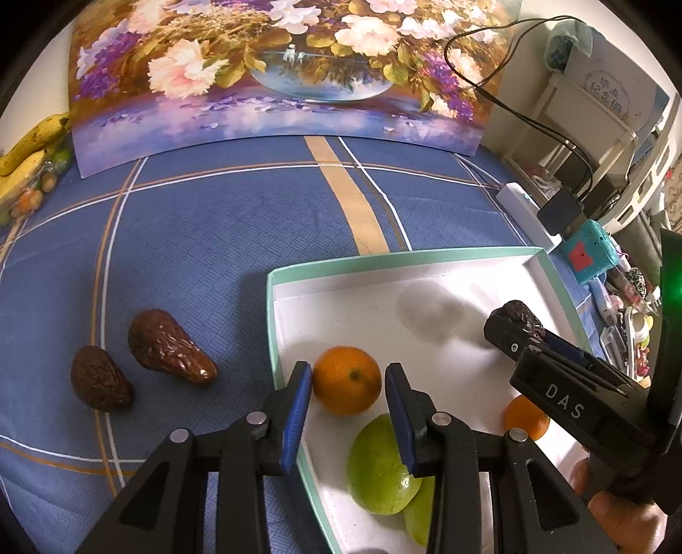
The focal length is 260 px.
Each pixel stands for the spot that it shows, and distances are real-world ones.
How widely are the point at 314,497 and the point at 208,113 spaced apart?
338mm

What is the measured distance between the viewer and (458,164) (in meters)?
0.337

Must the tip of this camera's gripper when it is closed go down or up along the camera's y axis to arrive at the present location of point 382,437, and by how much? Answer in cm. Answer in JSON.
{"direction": "down", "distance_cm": 2.8}

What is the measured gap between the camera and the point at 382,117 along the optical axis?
277 millimetres

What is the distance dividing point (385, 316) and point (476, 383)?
0.279 ft

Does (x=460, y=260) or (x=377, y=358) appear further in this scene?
(x=460, y=260)

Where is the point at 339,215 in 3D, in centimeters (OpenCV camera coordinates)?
(-0.4, -6.8, 20.3)

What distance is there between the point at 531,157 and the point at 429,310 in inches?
24.70

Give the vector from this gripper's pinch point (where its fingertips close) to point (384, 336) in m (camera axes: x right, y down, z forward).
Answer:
(0.026, -0.011, 0.036)

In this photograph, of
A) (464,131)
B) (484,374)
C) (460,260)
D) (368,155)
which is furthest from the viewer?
(464,131)

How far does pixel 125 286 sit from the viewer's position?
5.29 inches

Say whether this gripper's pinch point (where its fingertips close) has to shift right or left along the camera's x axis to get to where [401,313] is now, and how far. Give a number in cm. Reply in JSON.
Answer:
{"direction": "right", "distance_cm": 4.0}

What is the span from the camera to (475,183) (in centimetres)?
32.0

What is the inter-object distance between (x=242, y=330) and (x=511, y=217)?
0.368 m

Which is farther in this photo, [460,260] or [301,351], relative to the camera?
[460,260]

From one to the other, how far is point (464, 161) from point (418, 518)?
0.450 m

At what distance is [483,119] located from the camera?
0.309 metres

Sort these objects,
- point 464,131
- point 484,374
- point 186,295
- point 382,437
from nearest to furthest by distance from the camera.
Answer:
point 382,437 < point 186,295 < point 484,374 < point 464,131

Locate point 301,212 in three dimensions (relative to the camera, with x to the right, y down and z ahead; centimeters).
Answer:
(-3.4, -7.0, 19.7)

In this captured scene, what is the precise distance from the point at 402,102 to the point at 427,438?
363mm

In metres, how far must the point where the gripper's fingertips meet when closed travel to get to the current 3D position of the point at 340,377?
0.020

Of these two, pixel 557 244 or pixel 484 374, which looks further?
pixel 557 244

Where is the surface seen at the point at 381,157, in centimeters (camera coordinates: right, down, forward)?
(4.5, -17.1, 27.8)

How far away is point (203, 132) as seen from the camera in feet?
0.708

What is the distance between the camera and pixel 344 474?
12.1cm

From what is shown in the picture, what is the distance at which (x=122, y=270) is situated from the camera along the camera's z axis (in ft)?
0.453

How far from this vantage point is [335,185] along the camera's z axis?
0.732 ft
